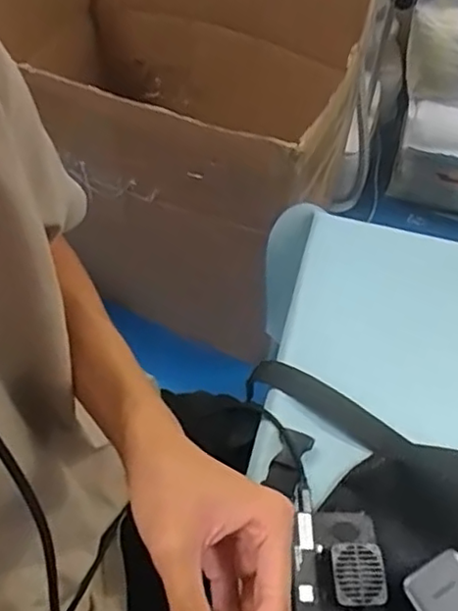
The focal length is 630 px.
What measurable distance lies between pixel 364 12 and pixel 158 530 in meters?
0.92

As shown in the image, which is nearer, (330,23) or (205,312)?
(330,23)

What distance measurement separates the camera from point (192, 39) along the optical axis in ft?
4.10

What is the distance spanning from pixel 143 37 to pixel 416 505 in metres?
1.11

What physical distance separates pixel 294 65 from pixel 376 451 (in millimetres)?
846

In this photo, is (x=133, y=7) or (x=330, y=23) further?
(x=133, y=7)

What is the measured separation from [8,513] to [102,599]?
180mm

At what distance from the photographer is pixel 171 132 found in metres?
0.84

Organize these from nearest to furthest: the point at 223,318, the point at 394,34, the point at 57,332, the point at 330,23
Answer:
the point at 57,332
the point at 330,23
the point at 223,318
the point at 394,34

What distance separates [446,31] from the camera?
113.4 centimetres

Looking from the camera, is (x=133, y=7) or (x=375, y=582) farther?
(x=133, y=7)

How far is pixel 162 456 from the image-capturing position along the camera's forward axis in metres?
0.36

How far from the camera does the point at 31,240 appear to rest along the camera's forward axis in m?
0.34

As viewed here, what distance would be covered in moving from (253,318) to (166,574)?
0.89 metres

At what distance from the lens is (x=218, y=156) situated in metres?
0.84

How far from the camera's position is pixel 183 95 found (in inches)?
52.58

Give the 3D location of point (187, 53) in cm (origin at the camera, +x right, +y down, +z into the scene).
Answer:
(-8.6, -52.3, 127.4)

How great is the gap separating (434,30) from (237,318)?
0.65 meters

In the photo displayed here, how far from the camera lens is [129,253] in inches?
48.99

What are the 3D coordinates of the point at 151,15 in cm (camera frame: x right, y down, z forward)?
(-15.7, -58.9, 124.1)

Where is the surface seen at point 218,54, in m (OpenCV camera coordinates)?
(-0.022, -0.509, 1.245)

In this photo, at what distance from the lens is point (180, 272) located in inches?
48.29

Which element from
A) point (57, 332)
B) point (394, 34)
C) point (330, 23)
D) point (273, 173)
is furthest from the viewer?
point (394, 34)
